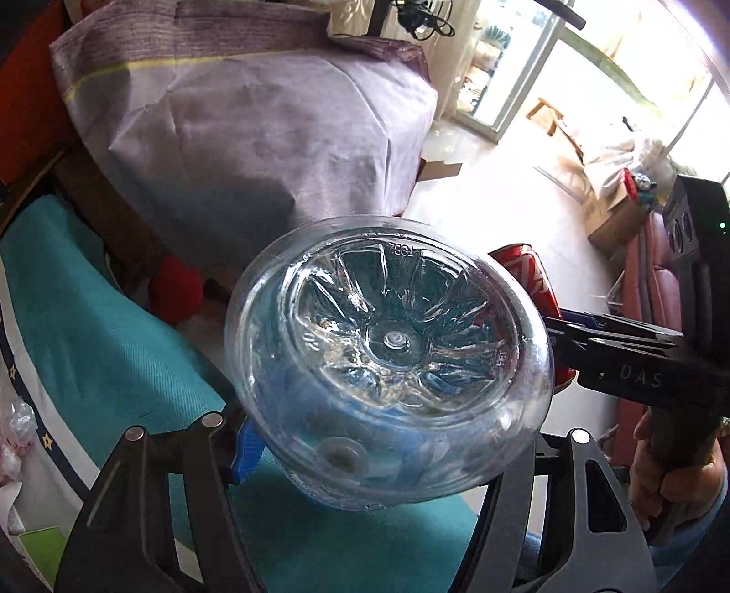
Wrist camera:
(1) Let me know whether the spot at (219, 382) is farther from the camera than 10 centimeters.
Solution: yep
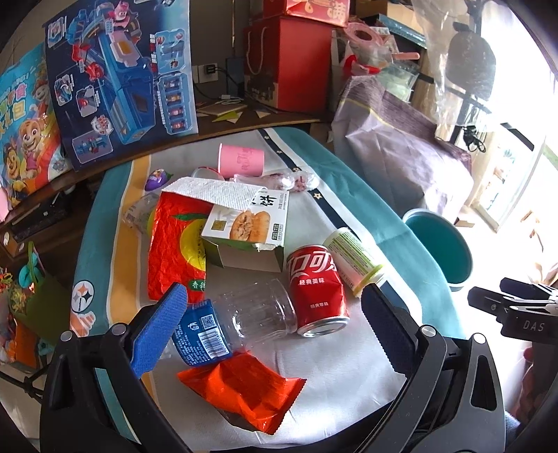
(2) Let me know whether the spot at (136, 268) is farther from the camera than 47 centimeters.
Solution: nope
